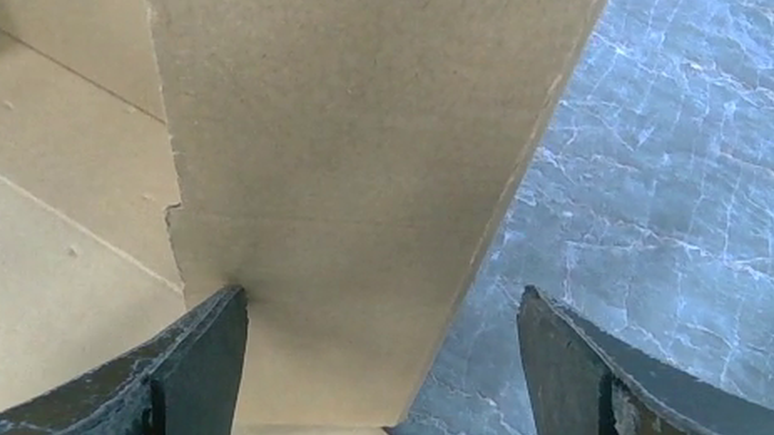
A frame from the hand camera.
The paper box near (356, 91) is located 0.06 meters from the end effector's fingertips.
